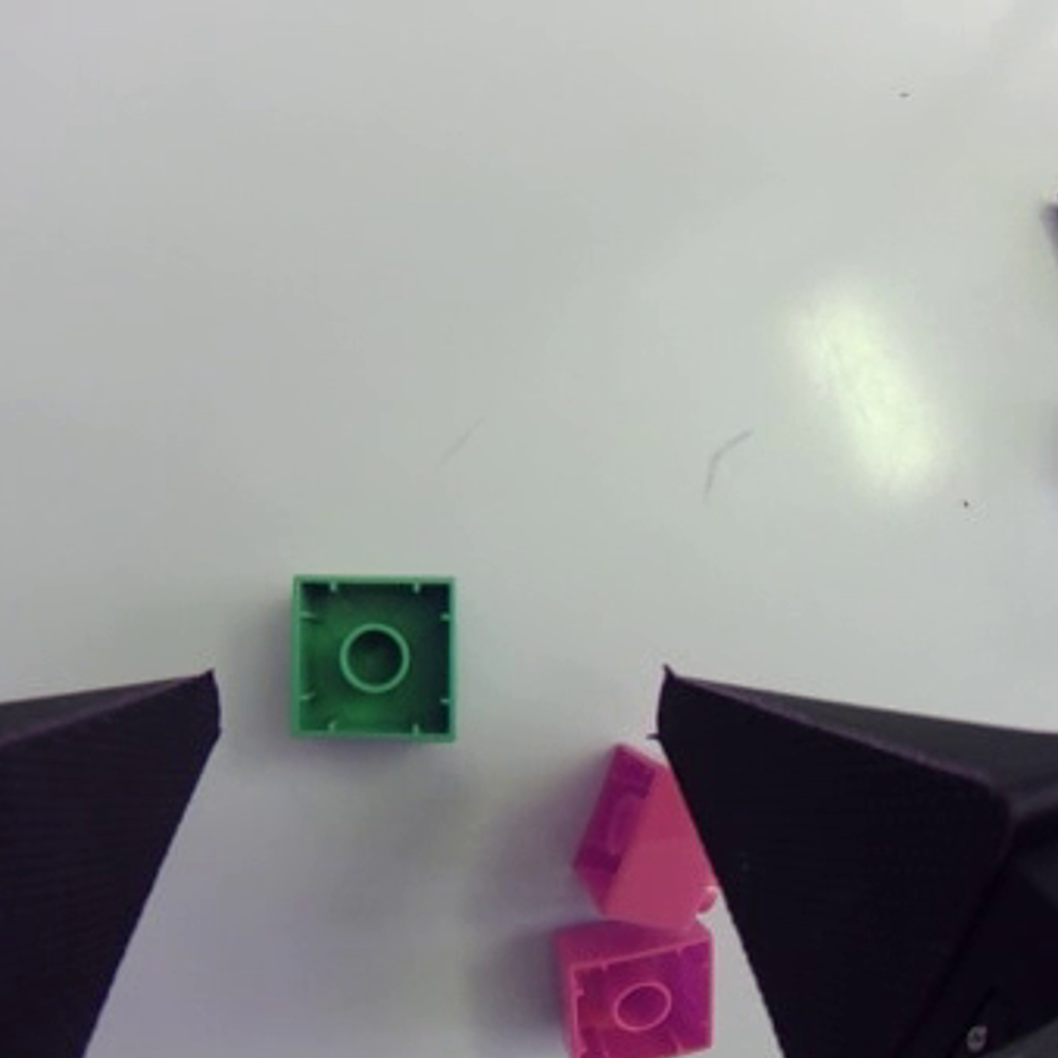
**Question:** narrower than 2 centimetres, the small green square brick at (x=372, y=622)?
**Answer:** No.

